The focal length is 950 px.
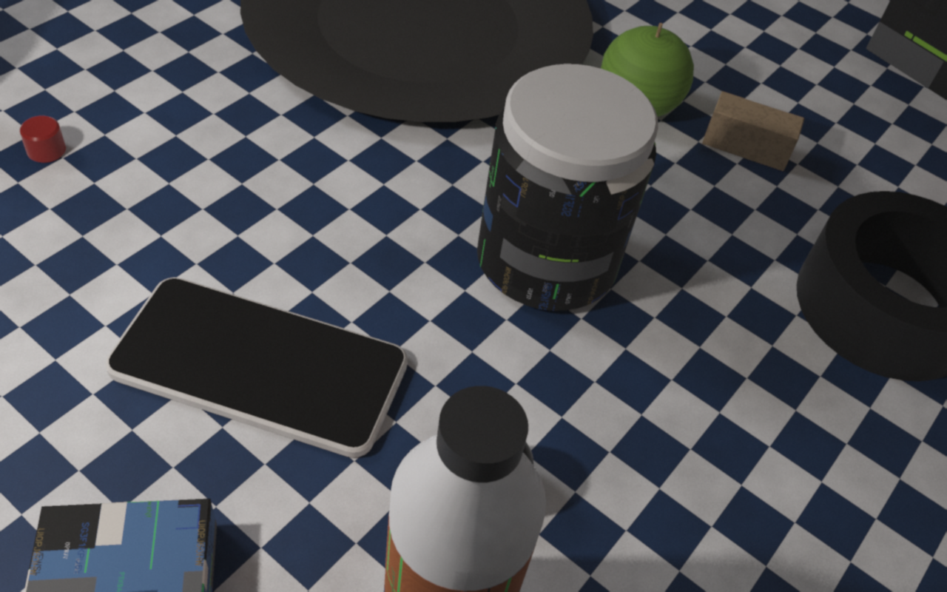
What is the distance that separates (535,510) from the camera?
0.344 metres

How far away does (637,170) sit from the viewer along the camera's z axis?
50.0 cm

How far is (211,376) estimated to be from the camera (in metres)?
0.508

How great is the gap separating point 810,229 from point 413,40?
32.0 cm

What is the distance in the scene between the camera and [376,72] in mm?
692

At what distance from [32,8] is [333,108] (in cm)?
24.6

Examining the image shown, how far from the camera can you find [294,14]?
0.717 metres

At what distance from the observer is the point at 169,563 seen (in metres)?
0.420

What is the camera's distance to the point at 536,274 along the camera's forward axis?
1.774 ft

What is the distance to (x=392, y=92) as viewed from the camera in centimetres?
66.9

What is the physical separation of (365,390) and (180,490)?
10.6 centimetres

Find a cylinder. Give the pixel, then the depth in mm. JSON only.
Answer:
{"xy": [43, 138], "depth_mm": 592}

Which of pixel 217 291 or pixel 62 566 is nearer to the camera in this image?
pixel 62 566

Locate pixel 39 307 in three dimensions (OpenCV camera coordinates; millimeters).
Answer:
(-244, 6, 535)

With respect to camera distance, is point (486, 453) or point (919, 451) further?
point (919, 451)

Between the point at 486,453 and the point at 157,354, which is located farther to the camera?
the point at 157,354

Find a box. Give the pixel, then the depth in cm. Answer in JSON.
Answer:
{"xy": [753, 131], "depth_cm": 65.9}

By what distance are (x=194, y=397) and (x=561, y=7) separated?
437mm

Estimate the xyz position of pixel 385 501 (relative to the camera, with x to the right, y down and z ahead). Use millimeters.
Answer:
(-45, 104, 481)
